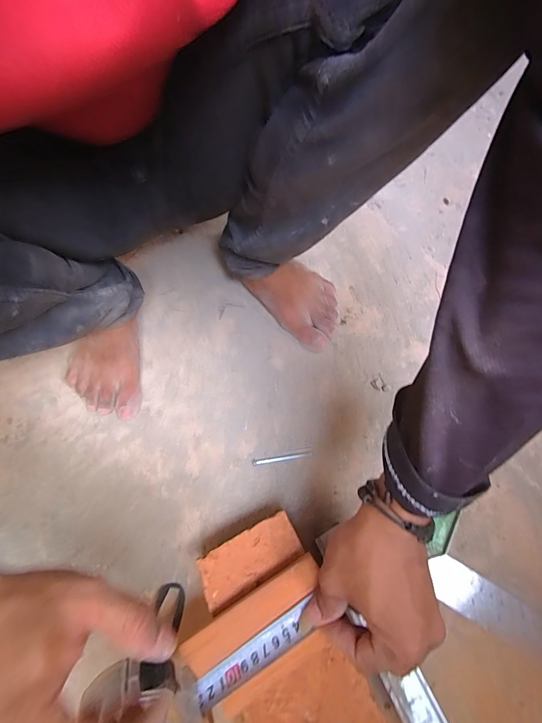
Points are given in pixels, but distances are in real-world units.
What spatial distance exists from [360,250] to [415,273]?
89mm

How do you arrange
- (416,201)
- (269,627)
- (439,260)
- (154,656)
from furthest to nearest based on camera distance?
1. (416,201)
2. (439,260)
3. (269,627)
4. (154,656)

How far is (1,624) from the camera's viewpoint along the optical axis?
16.3cm

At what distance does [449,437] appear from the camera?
0.190 metres

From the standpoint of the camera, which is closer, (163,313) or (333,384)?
(333,384)

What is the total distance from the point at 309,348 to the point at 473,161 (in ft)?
1.590

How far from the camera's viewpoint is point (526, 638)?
0.312 m

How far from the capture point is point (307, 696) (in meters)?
0.270

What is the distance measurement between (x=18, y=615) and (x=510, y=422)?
268 mm

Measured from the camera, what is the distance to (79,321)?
325 mm

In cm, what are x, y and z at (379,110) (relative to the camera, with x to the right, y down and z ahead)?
(5.8, -13.3, 17.5)

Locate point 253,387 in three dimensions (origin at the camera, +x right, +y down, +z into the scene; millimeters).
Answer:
(-23, 34, 435)

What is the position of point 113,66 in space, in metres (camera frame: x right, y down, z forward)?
(-0.066, -0.124, 0.139)

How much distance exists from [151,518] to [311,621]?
203 millimetres

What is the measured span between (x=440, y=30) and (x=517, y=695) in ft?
1.605

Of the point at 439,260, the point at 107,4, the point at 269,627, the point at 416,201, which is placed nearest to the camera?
the point at 107,4

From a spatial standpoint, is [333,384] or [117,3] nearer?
[117,3]

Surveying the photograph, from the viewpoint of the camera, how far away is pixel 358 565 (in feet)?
0.750

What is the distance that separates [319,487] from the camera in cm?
37.9

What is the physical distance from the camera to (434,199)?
1.835ft

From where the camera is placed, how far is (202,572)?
0.307m

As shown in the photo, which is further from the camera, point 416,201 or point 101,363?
point 416,201

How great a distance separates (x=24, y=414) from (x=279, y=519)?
355mm
